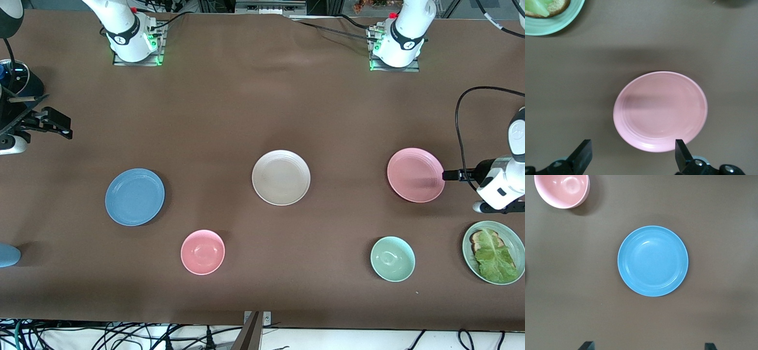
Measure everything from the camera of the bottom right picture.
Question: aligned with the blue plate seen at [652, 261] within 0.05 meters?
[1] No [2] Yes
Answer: 1

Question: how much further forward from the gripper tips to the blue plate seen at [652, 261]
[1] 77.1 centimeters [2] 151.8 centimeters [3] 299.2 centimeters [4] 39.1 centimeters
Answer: 4

